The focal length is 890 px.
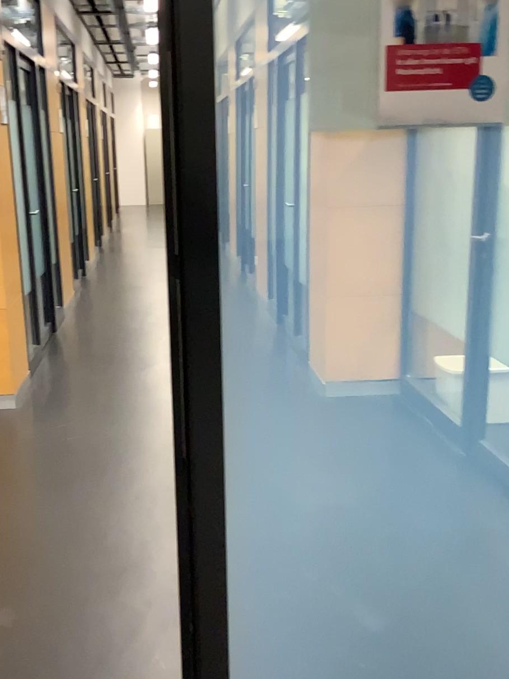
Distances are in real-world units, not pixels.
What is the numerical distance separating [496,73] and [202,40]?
470mm

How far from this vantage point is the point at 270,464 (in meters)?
1.59

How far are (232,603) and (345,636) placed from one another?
0.23m

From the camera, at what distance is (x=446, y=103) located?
145cm

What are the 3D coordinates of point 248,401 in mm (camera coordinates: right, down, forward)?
(-10, 108, 1554)

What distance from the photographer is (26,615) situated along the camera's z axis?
2751mm

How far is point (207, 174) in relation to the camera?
1.46 metres

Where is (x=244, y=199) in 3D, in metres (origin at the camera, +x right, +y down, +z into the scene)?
(-0.02, -0.23, 1.49)

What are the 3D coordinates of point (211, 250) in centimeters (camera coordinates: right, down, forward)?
(-7, -15, 149)

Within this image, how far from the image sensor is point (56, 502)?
3.66 metres

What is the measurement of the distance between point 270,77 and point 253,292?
1.14 ft

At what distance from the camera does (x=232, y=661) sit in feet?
5.34

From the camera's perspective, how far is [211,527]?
157 cm

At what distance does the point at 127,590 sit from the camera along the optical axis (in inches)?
115

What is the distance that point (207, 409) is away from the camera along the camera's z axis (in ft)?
5.09
